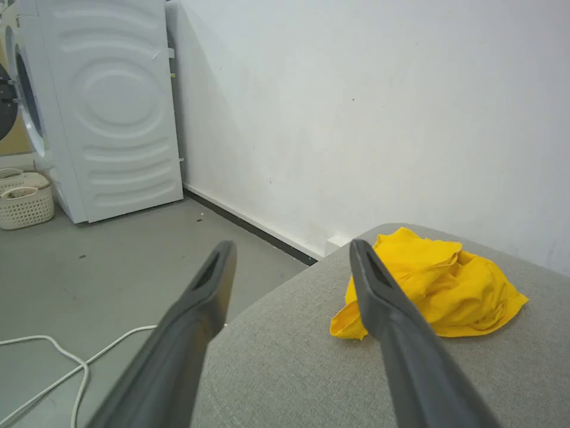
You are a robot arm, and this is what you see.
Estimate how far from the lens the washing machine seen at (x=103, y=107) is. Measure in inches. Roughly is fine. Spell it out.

Forty-six inches

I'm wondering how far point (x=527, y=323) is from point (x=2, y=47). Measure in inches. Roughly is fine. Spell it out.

Eighty-two inches

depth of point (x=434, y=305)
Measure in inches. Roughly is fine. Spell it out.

Eleven inches

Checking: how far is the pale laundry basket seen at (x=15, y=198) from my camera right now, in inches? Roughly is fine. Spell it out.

Forty-seven inches

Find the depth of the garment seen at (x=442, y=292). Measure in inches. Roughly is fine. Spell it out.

Eleven inches

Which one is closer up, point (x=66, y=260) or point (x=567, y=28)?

Point (x=567, y=28)

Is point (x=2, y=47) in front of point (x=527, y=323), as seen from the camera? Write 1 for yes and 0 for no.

0

